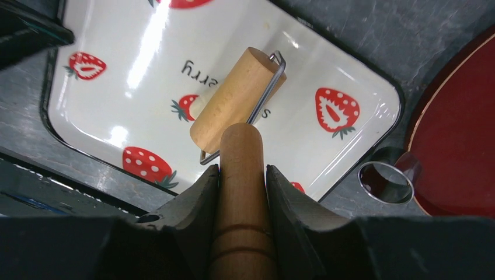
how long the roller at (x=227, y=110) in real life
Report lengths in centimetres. 9.7 cm
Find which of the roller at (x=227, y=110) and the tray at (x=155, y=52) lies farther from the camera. The tray
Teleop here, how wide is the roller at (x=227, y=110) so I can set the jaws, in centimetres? 3.4 cm
